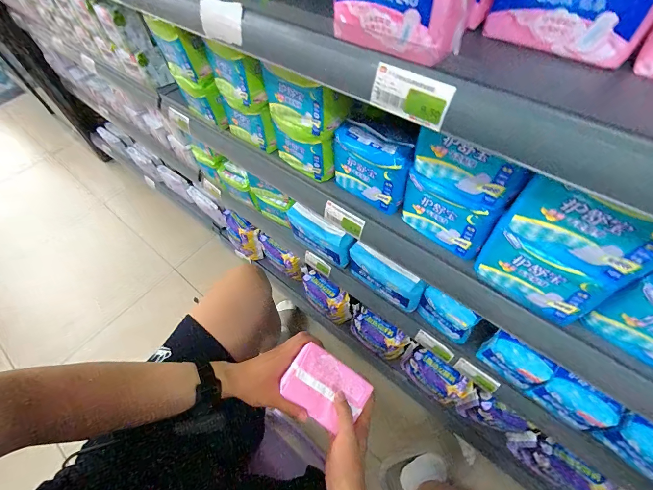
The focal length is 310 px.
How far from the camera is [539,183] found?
31.8cm

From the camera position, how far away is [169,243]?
136.1cm

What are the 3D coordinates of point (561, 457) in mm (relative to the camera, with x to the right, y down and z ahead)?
(466, 422, 621)

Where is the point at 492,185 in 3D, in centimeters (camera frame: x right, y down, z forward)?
(19.4, -6.9, 36.4)

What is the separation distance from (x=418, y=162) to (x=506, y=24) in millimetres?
163

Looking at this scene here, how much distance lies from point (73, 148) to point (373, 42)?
175.5 centimetres

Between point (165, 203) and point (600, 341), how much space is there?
4.585 ft

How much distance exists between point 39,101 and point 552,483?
2630 mm

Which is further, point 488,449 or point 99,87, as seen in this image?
point 99,87

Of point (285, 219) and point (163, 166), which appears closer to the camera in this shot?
point (285, 219)

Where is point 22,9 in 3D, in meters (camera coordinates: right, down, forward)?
(-0.925, -0.716, 0.951)

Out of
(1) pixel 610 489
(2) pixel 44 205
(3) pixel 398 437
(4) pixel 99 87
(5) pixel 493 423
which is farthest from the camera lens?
(2) pixel 44 205

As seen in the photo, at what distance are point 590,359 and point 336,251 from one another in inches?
17.93

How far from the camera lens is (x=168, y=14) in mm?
482

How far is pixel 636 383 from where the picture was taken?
380 millimetres

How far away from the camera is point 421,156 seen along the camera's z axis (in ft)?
1.329

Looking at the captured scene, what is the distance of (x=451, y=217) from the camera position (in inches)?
16.92

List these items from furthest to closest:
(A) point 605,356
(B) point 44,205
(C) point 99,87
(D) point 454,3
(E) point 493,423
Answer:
(B) point 44,205
(C) point 99,87
(E) point 493,423
(A) point 605,356
(D) point 454,3

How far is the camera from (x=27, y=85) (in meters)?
1.740

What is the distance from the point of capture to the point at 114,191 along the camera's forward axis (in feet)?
4.543

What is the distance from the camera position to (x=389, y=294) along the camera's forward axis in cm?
65.6

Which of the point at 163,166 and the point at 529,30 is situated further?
the point at 163,166

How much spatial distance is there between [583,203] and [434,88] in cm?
17.3
